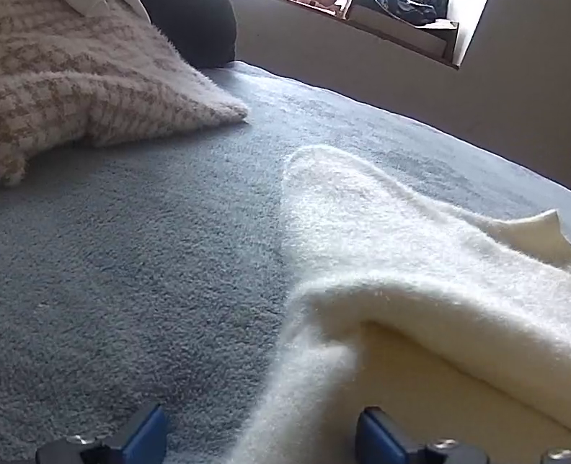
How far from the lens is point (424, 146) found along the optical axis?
0.700 metres

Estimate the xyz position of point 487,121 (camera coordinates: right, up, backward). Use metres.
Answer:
(0.635, 0.360, -1.600)

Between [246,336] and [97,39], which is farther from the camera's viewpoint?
[97,39]

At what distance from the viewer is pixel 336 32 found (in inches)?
61.41

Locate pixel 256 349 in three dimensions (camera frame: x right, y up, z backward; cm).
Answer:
(-1.0, -4.1, -18.6)

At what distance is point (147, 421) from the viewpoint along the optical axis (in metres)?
0.118

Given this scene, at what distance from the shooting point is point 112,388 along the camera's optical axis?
146 mm

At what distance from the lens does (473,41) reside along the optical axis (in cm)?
153.2

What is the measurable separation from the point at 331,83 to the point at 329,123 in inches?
41.60

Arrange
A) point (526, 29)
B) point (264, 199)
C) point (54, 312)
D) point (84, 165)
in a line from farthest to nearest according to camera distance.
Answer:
point (526, 29), point (264, 199), point (84, 165), point (54, 312)

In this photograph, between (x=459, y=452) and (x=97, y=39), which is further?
(x=97, y=39)

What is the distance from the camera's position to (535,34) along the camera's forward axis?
149.2 centimetres

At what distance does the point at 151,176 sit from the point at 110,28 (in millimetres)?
200

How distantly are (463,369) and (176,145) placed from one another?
24.8 centimetres

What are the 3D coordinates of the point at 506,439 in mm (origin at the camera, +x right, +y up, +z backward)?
(75, -67, -159)

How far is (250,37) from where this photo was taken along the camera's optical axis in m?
1.565

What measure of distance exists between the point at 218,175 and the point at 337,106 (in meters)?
0.473

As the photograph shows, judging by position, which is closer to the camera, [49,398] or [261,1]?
[49,398]

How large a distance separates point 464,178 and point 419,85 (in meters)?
1.076

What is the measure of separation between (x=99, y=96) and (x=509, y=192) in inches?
20.69

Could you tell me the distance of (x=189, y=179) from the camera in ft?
0.995

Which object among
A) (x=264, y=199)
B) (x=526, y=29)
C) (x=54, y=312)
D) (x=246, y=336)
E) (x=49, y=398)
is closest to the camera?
(x=49, y=398)

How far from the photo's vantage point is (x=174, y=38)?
649 millimetres
